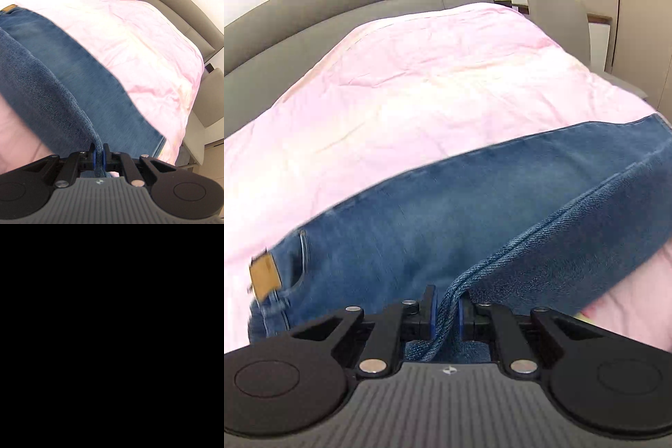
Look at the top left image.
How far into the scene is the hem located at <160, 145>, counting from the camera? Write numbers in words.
thirty-six centimetres
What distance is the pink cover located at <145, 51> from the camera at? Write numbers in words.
fifty-eight centimetres
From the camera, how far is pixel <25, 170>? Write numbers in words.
six centimetres
